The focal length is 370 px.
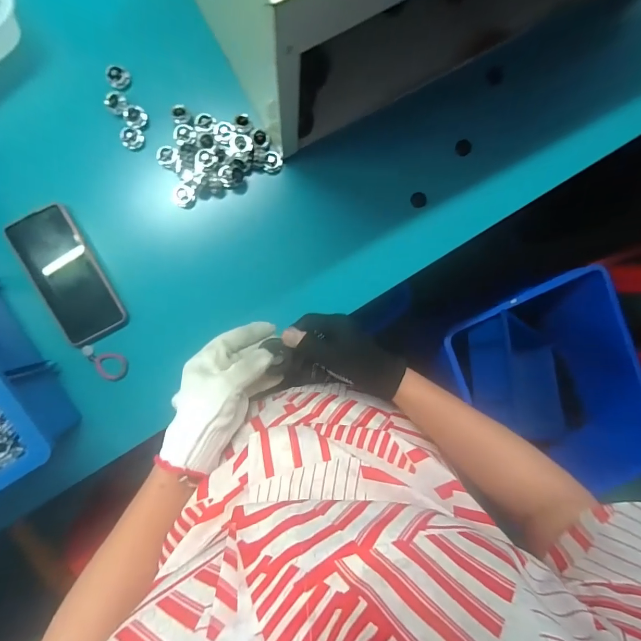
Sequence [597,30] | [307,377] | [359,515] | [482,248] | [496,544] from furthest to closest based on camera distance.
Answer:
1. [482,248]
2. [597,30]
3. [307,377]
4. [359,515]
5. [496,544]

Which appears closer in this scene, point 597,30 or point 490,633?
point 490,633

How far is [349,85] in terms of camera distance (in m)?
0.515

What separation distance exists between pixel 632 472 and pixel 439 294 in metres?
1.269

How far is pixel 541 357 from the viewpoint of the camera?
121.8 cm

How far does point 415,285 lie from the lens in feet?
7.427

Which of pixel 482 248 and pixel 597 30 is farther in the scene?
pixel 482 248

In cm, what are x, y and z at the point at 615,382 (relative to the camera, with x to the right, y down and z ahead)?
(90.9, 19.0, 114.3)

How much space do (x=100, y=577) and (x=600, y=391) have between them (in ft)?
4.683

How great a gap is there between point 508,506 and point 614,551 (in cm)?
11.5

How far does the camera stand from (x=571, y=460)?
1415 millimetres

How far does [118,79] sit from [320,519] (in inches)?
22.21

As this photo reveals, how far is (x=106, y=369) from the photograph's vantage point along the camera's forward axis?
19.20 inches

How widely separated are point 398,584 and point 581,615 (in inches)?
3.57

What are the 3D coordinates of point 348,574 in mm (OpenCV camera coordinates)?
(16, 142, 209)

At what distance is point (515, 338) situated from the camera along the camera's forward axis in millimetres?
1149

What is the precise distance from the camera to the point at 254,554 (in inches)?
8.94

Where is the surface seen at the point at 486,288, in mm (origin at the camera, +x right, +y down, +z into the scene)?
(978, -186, 2186)

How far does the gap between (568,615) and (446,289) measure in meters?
2.217

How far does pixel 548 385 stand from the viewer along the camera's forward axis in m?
1.238

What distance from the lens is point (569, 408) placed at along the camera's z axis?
1373mm

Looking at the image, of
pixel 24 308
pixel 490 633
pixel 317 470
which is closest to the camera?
pixel 490 633

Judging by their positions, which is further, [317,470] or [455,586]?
[317,470]
